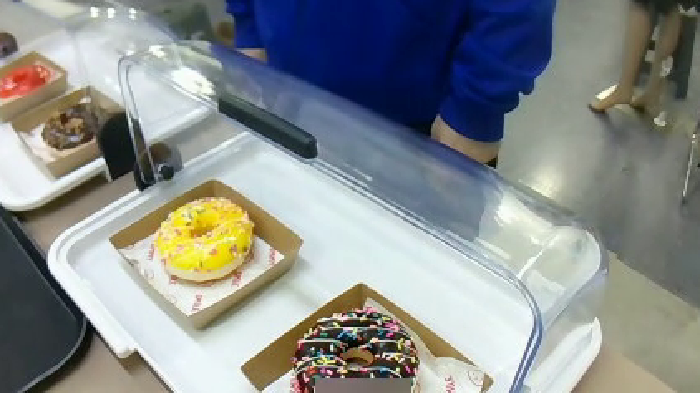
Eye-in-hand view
Which side of centre would the yellow donut appear on in a copy of this photo wrongly mirrored left-to-right twice, right or left? left
If this photo were rotated a quarter turn clockwise, which part would the yellow donut end up in, top or bottom? top
